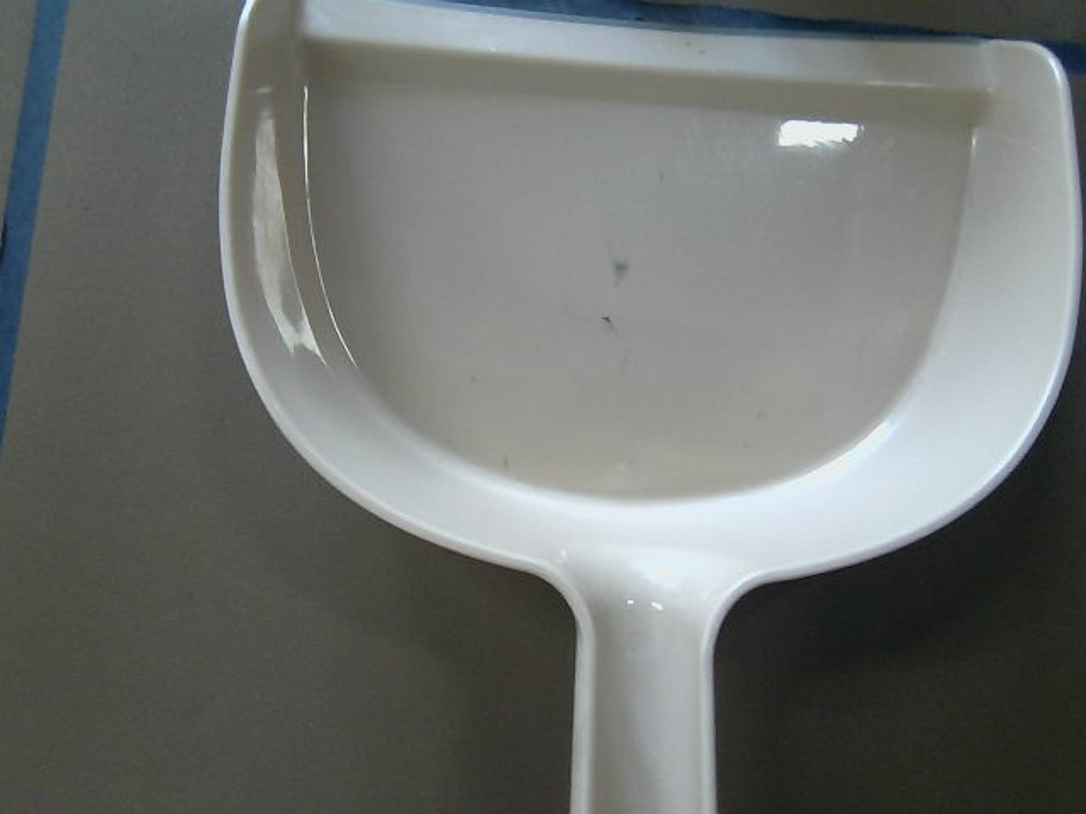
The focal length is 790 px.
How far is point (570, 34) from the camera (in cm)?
24.9
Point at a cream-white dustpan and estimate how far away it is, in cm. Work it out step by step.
Position in the image: (666, 321)
Opposite edges: (260, 390), (1027, 444)
Apparent size = √((1027 - 260)² + (444 - 390)²) = 769 px
Physical size ≈ 21.8 cm
Distance from the camera = focal length · physical size / apparent size = 790 · 21.8 / 769 = 22.4 cm
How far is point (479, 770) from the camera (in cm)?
23.3
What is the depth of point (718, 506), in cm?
23.7
